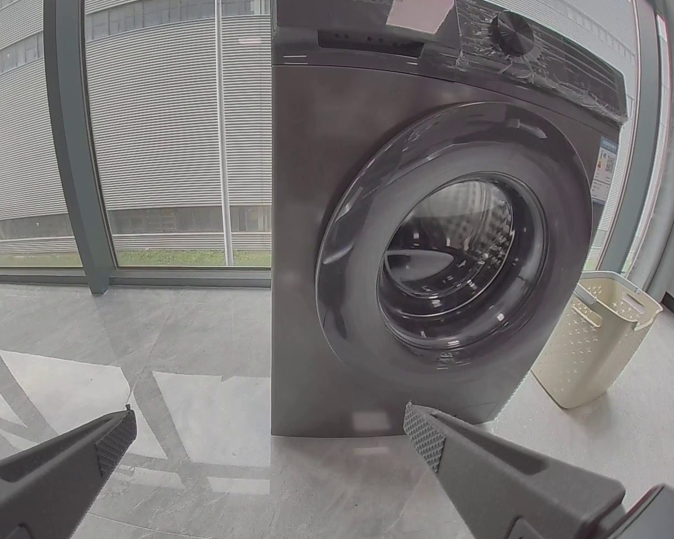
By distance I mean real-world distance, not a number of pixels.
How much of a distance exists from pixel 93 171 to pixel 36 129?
0.339 metres

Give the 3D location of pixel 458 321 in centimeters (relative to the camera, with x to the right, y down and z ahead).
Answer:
(23.8, 9.8, 55.3)

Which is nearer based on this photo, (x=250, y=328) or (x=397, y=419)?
(x=397, y=419)

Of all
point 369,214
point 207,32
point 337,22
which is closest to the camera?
point 337,22

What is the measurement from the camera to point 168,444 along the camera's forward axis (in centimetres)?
52.1

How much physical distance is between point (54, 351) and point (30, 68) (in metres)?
1.145

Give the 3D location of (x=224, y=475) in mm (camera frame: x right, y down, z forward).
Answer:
(-217, 450, 498)

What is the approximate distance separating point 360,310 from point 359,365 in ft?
0.415

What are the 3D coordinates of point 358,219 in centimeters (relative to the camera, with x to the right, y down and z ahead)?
(2.7, -6.3, 36.3)

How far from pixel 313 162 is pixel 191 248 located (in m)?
0.993

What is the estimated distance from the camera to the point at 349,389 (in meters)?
0.535

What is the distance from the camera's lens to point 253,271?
1.207 m

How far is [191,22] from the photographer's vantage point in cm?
70.8

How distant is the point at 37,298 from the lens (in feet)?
2.753

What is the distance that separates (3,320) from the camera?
66.0 centimetres

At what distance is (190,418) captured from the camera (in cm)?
60.0

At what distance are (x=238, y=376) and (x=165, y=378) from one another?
0.217 metres

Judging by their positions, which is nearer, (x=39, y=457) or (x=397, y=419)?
(x=39, y=457)

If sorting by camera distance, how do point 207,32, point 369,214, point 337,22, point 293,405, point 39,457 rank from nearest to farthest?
1. point 39,457
2. point 337,22
3. point 369,214
4. point 293,405
5. point 207,32

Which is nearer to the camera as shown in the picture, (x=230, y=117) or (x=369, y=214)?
(x=369, y=214)

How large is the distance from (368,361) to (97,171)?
3.988ft

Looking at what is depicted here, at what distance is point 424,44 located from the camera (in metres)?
0.278

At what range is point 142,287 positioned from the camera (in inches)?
41.86
